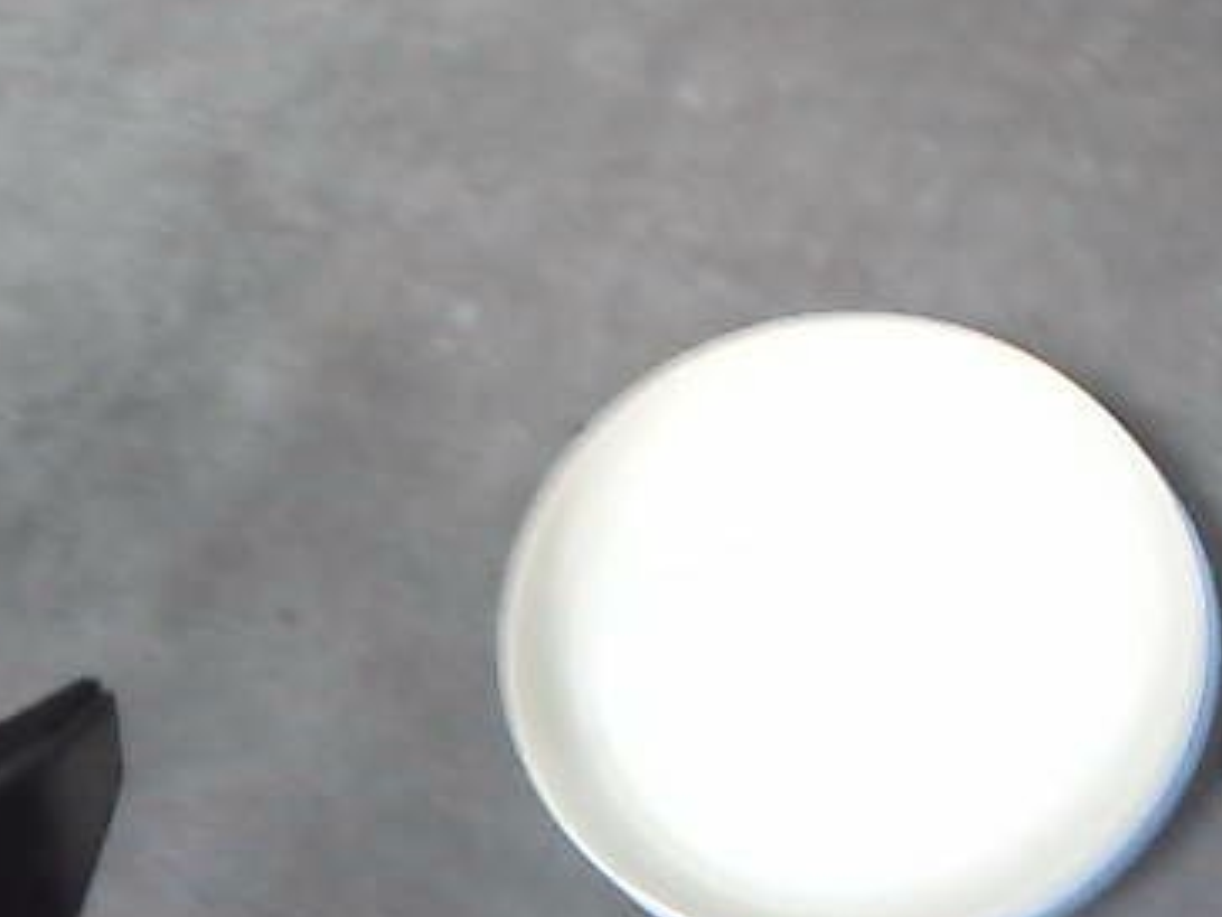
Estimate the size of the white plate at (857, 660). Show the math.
Physical size ~ 20.0 cm
Edges: (619, 885), (1096, 407)
Size in pixels = sqrt((1096 - 619)**2 + (885 - 407)**2) = 675 px
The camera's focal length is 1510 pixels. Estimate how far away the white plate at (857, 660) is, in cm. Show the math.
Distance from the camera = focal length * physical size / size in pixels = 1510 * 20.0 / 675 = 44.7 cm
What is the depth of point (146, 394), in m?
0.617
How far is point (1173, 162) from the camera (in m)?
0.540
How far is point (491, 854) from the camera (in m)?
0.461
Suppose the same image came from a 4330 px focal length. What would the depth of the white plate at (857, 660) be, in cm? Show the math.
Distance from the camera = focal length * physical size / size in pixels = 4330 * 20.0 / 675 = 128.3 cm
